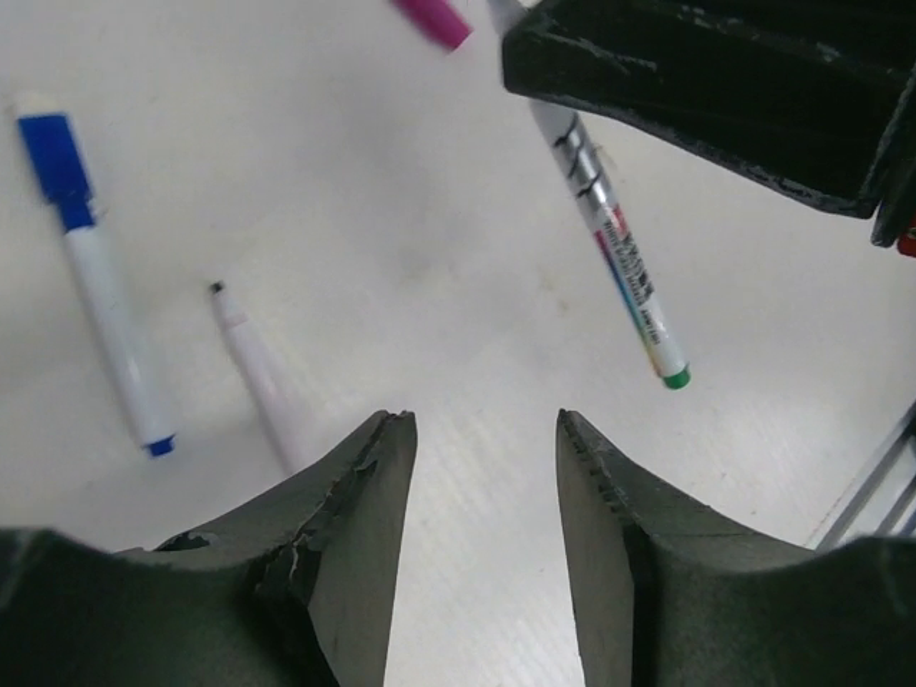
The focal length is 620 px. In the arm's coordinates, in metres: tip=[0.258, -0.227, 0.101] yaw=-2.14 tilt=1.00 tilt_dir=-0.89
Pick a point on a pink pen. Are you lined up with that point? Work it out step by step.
Pink pen: at (451, 29)
Where the gripper would land if lowered straight down: (379, 409)
Offset right in the image: about 0.025 m
Offset up in the image: about 0.147 m
Image right, in the arm's axes = (cos(yaw), sin(yaw)) = (cos(-2.14), sin(-2.14)) = (-0.539, -0.842)
Image up, in the arm's axes = (-sin(yaw), cos(yaw)) = (0.842, -0.539)
Move = offset right * image right + offset up * image up = 0.025 * (-0.539, -0.842) + 0.147 * (0.842, -0.539) = (0.110, -0.100) m
New position = tip + move = (0.258, -0.227) + (0.110, -0.100) = (0.368, -0.327) m
Length of the move = sqrt(0.110^2 + (-0.100)^2) = 0.149 m
Lined up (within 0.02 m)? 0.149 >= 0.02, so no
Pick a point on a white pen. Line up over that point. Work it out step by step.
White pen: at (245, 344)
Where the gripper would land if lowered straight down: (379, 409)
Offset right in the image: about -0.047 m
Offset up in the image: about 0.023 m
Image right, in the arm's axes = (cos(yaw), sin(yaw)) = (cos(-2.14), sin(-2.14)) = (-0.539, -0.842)
Image up, in the arm's axes = (-sin(yaw), cos(yaw)) = (0.842, -0.539)
Move = offset right * image right + offset up * image up = -0.047 * (-0.539, -0.842) + 0.023 * (0.842, -0.539) = (0.045, 0.027) m
New position = tip + move = (0.258, -0.227) + (0.045, 0.027) = (0.303, -0.200) m
Length of the move = sqrt(0.045^2 + 0.027^2) = 0.052 m
Lined up already (within 0.02 m)? 0.052 >= 0.02, so no
